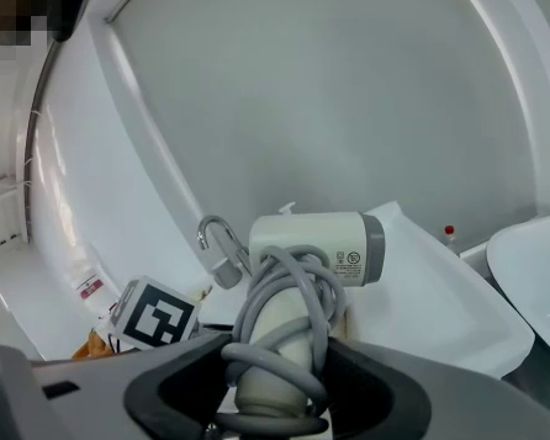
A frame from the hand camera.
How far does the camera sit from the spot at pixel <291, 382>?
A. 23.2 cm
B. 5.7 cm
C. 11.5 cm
B
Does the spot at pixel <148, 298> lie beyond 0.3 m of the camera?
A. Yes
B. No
B
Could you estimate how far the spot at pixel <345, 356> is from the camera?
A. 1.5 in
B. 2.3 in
B
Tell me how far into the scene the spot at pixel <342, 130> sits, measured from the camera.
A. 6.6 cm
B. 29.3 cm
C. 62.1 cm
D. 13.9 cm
C
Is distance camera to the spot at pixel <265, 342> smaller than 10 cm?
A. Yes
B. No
A
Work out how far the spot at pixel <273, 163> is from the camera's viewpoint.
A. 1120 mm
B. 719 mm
B
